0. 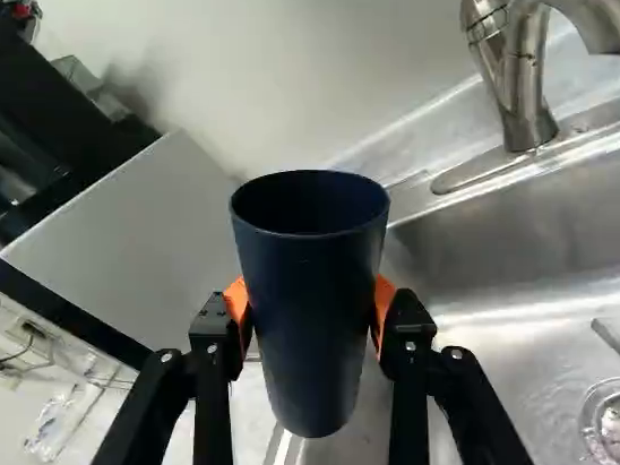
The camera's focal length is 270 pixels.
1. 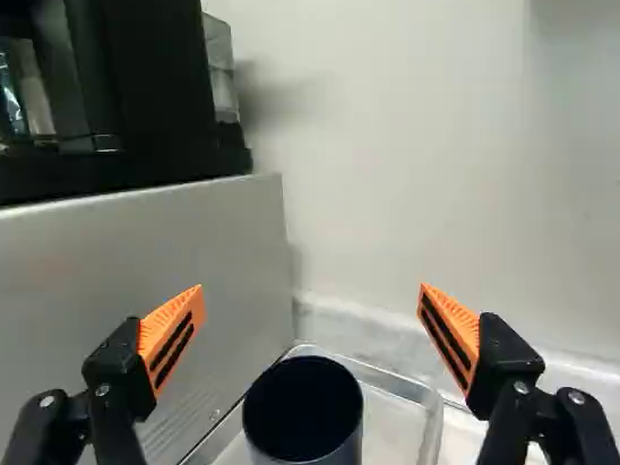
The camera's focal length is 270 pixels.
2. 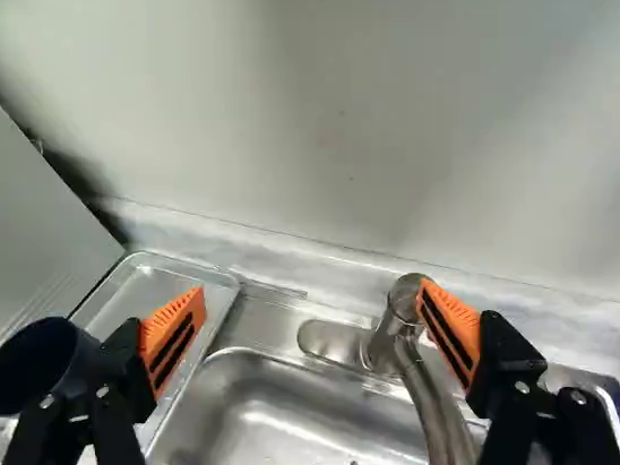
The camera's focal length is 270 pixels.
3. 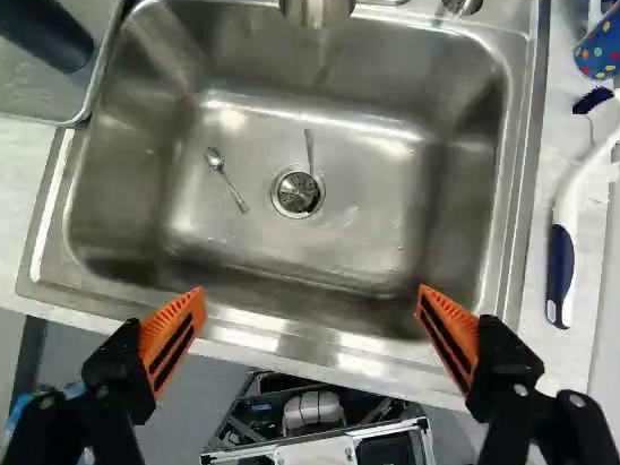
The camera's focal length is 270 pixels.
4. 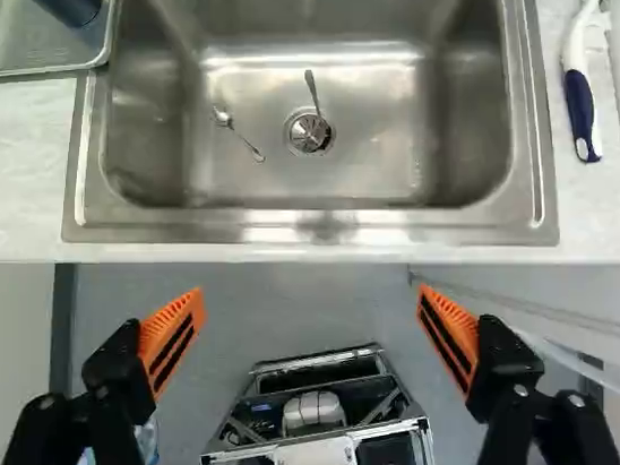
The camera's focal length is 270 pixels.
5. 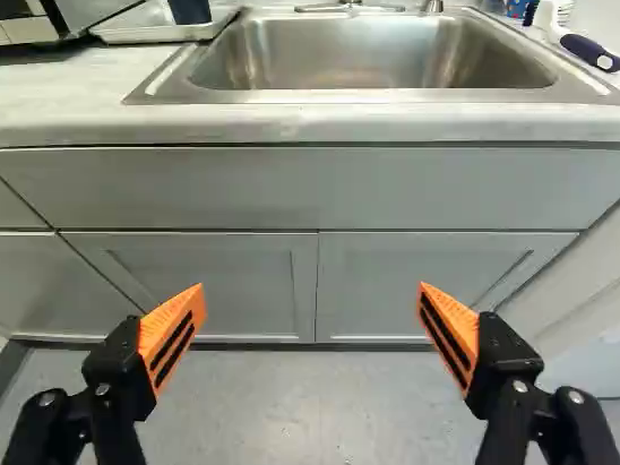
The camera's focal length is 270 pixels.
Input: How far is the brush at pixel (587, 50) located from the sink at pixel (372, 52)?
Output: About 0.400 m.
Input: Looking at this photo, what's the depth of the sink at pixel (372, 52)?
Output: Looks like 0.644 m.
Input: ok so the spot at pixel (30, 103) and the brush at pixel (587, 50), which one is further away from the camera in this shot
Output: That's the brush at pixel (587, 50).
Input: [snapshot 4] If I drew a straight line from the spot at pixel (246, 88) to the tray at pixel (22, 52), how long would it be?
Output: Just about 0.335 m.
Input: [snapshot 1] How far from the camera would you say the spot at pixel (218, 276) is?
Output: It's about 0.309 m away.
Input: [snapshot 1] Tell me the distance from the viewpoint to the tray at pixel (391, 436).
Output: Roughly 0.334 m from the viewpoint.
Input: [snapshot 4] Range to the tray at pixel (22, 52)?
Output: 0.372 m or so.
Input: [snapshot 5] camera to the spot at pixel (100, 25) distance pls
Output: That's 0.463 m.
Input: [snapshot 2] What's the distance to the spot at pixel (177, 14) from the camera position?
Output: About 0.236 m from the camera.
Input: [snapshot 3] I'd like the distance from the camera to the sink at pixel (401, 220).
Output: The depth is 0.536 m.
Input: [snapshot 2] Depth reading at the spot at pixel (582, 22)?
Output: Looks like 0.169 m.
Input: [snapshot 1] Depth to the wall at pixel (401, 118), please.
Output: Somewhere near 0.359 m.
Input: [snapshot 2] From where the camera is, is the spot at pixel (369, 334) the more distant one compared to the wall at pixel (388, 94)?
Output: yes
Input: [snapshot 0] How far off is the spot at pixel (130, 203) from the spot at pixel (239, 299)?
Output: They're about 0.353 m apart.
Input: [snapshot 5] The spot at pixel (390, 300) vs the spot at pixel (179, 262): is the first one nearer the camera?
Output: no
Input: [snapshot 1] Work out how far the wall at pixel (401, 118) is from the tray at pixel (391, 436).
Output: That's roughly 0.407 m.
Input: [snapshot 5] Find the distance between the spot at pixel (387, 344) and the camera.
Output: 0.921 m or so.
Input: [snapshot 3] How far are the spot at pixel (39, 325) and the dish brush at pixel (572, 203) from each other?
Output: 1.839 m or so.
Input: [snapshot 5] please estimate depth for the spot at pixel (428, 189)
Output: It's about 0.381 m away.
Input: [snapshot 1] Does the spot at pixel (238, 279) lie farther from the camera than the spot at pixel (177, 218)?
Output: yes
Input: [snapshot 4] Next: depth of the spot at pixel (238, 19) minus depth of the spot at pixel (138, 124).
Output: The spot at pixel (238, 19) is 0.082 m farther back.
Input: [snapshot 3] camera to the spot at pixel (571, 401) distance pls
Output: The depth is 0.100 m.
